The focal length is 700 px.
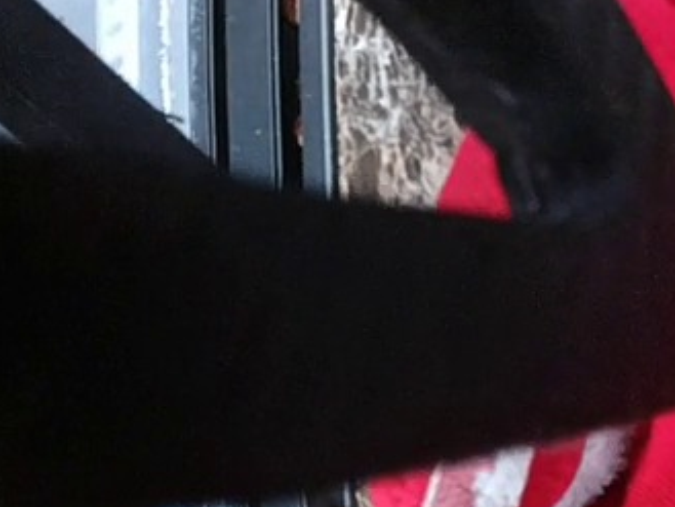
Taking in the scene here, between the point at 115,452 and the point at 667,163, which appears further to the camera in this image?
the point at 667,163

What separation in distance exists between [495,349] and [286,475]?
11mm

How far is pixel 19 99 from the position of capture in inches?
2.79

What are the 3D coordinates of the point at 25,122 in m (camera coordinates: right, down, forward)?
(-0.034, -0.015, 0.071)

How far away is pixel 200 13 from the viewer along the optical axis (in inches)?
6.22

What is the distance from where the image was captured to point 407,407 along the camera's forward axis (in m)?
0.026

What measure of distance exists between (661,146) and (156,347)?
33 mm

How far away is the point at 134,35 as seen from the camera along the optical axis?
18.8 cm

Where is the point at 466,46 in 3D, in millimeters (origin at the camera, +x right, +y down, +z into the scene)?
(6, -10, 33)

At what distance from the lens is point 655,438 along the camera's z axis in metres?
0.067

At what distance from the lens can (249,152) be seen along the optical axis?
0.145 meters

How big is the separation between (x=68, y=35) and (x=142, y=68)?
114mm

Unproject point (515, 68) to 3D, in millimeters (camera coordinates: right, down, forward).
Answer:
(9, -9, 34)

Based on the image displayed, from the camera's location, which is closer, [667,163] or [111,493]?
[111,493]

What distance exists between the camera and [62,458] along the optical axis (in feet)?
0.062

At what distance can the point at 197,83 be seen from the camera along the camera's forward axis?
0.161 m

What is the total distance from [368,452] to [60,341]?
0.012m

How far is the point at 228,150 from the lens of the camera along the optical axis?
0.514ft
